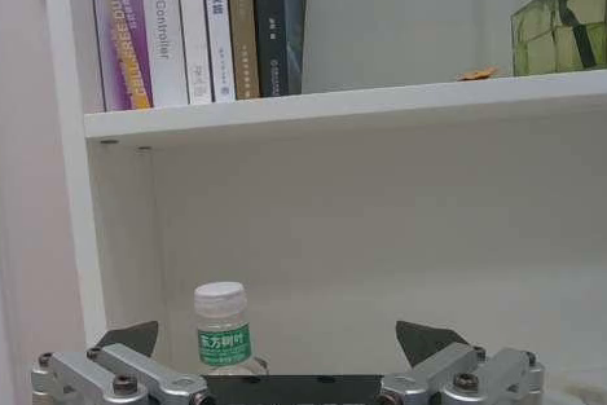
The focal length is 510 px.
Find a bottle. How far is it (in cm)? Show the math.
Position in the image: (558, 31)
Edge pixels: (511, 20), (606, 17)
Span in the image = √((606 - 511)² + (20 - 17)²) = 95 px
True span ≈ 8.9 cm
Depth = focal length × true span / span in the image = 510 × 8.9 / 95 = 47.8 cm
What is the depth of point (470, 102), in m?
0.39
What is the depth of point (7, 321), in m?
0.65
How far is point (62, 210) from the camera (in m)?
0.64
